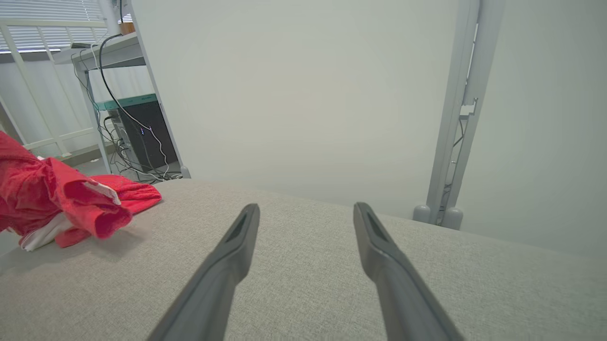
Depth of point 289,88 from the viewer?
0.645 m.
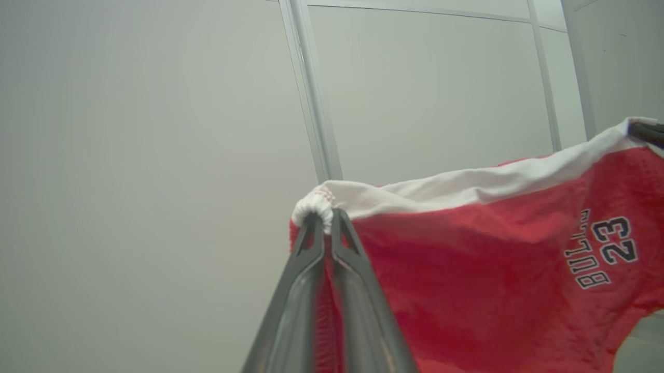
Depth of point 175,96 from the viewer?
0.514 m.
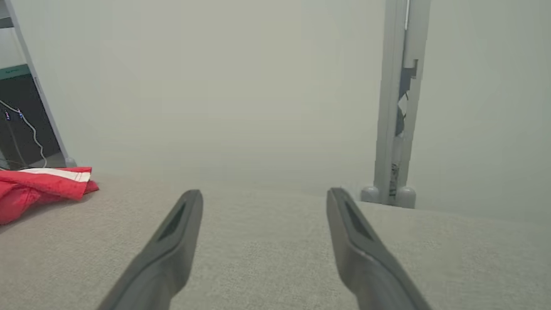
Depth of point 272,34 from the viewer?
0.636 m.
